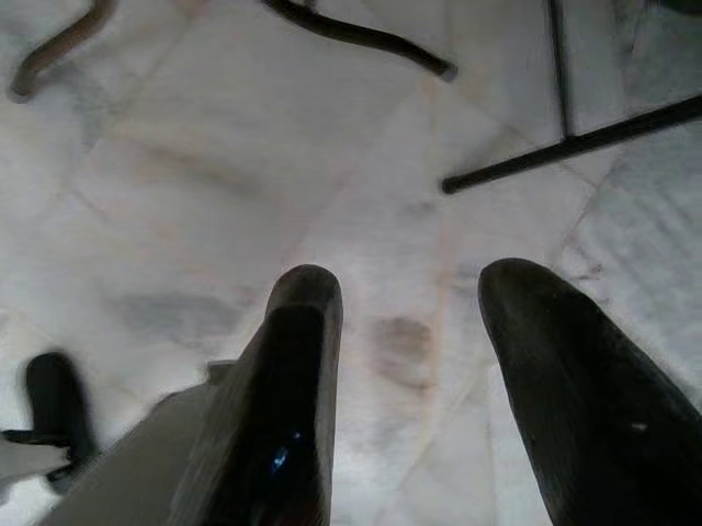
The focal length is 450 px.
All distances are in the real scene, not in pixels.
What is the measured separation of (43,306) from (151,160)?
0.26 m

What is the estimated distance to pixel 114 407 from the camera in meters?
0.62

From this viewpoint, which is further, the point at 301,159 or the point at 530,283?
the point at 301,159

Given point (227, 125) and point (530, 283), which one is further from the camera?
point (227, 125)

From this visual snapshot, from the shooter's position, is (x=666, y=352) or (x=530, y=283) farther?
(x=666, y=352)

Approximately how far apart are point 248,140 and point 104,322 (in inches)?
13.00

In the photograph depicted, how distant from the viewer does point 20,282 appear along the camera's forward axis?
62.6 cm

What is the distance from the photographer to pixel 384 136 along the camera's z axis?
65.1 cm

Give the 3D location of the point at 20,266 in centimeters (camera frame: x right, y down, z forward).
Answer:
(-47.4, 1.0, 62.7)

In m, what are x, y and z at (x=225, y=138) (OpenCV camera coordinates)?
(-0.185, -0.175, 0.641)

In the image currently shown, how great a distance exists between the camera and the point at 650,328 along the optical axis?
26.59 inches

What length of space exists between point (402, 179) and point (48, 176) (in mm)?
510

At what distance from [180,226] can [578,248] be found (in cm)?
59.0

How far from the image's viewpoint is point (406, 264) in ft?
2.13

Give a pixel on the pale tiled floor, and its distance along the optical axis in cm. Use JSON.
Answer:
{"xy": [221, 164], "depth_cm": 63.9}

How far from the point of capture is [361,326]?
0.65 metres

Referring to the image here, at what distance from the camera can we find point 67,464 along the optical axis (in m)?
0.57

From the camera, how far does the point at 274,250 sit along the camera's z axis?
63.9 cm
